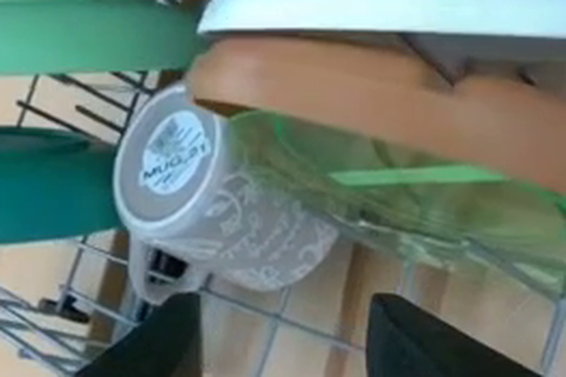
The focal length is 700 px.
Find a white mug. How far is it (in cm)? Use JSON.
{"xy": [203, 212], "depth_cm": 33.5}
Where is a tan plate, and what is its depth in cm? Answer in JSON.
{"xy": [500, 126], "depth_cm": 18.9}
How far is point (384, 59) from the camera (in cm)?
19.7
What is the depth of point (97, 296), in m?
0.56
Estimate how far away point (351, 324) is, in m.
0.41
